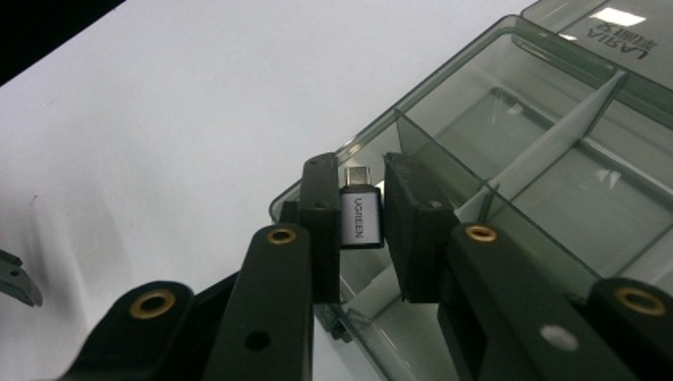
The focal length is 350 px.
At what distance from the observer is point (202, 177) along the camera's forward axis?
0.667 feet

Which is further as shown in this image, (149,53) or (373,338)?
(149,53)

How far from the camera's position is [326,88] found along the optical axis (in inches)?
8.18

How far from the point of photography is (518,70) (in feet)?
0.582

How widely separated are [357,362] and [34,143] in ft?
0.942

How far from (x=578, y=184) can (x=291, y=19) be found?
0.204 meters

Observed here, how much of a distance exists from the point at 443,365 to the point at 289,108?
0.511 feet

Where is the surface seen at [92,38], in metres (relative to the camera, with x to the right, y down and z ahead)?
(-0.216, -0.134, 0.304)

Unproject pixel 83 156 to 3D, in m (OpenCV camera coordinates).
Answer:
(-0.177, -0.024, 0.240)

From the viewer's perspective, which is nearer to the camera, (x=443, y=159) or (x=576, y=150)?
(x=443, y=159)

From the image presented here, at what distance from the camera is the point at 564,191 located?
14.7 centimetres

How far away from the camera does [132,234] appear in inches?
7.85

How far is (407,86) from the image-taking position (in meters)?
0.193

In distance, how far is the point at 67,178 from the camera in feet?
0.769

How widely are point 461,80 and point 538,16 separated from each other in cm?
5.9

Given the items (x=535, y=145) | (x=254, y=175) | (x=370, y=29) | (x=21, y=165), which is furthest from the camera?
(x=21, y=165)

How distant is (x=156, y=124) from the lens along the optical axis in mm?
234

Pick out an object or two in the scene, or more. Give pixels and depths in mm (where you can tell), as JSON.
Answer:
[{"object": "compartment box", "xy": [556, 159]}, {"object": "small silver adapter", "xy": [362, 219], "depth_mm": 93}]
